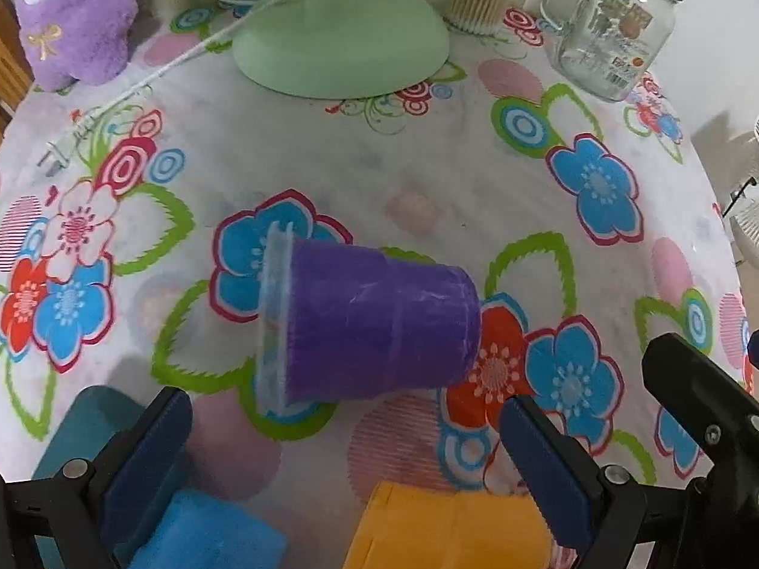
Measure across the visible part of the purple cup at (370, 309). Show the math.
Real span ≈ 5.5 cm
Opposite edges: (362, 398), (376, 250)
Span in pixels = √((376 - 362)² + (398 - 250)²) = 149 px
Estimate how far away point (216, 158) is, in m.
0.22
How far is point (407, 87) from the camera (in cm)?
23.2
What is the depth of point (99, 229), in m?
0.20
